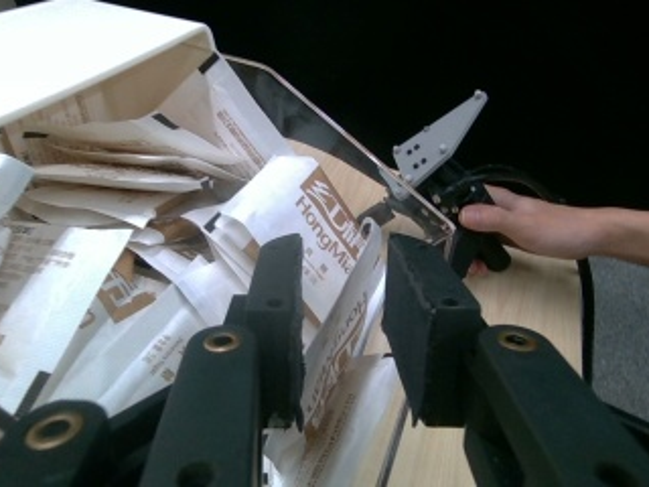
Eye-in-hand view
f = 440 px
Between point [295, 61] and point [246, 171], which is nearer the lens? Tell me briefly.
Should be point [246, 171].

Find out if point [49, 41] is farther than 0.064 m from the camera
Yep.

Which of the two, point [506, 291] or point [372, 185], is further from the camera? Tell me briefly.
That would be point [506, 291].

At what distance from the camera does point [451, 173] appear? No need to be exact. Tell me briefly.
That's 0.36 m.

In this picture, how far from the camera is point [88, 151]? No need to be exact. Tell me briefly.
Roughly 0.15 m from the viewpoint.

